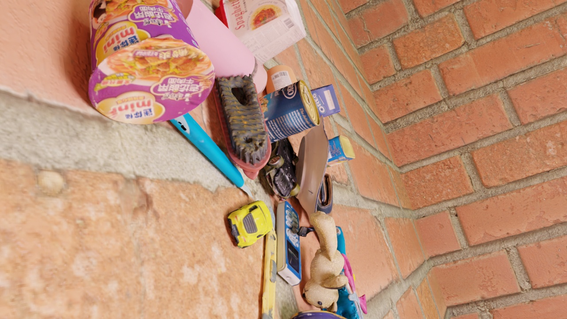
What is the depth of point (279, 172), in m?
0.656
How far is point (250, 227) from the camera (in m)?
0.517
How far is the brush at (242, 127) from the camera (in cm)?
55.9
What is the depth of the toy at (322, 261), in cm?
61.7
